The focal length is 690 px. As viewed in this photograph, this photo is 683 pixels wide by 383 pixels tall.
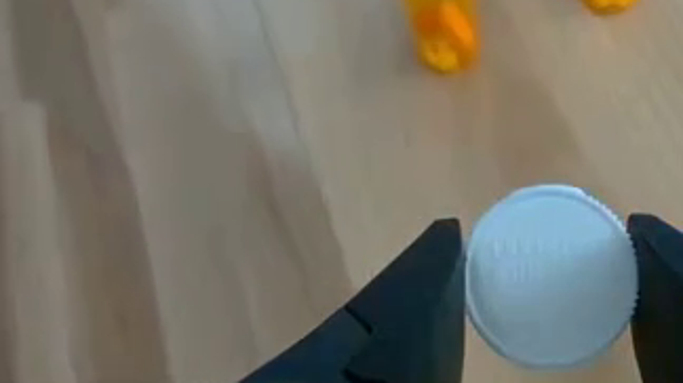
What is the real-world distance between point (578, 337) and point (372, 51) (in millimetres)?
156

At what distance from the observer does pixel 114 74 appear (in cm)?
43.9

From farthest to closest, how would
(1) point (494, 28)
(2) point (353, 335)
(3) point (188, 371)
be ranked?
1. (3) point (188, 371)
2. (1) point (494, 28)
3. (2) point (353, 335)

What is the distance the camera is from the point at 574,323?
0.093 metres

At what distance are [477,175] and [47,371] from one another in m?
0.268

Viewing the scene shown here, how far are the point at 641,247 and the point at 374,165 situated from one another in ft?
0.433

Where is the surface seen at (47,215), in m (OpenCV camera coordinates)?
(-0.156, 0.012, 0.413)

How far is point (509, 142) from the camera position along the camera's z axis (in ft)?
0.686

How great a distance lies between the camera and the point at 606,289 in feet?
0.303

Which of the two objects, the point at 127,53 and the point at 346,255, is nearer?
the point at 346,255

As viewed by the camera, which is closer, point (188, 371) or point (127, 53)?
point (188, 371)

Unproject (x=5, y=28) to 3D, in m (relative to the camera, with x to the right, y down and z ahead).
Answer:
(-0.206, -0.104, 0.469)

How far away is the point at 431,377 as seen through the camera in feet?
0.244

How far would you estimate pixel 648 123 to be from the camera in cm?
20.1

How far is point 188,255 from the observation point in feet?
1.266

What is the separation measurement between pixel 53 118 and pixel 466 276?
389 mm

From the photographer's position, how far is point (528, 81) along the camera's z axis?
215 millimetres

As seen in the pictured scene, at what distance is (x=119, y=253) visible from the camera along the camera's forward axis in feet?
1.295

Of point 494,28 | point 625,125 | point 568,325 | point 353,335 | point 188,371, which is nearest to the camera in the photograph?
point 353,335

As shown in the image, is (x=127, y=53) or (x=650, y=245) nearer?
(x=650, y=245)

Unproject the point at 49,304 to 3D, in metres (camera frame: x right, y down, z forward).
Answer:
(-0.146, 0.056, 0.393)

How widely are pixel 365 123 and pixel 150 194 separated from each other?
0.698ft

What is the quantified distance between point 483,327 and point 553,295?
0.036 ft
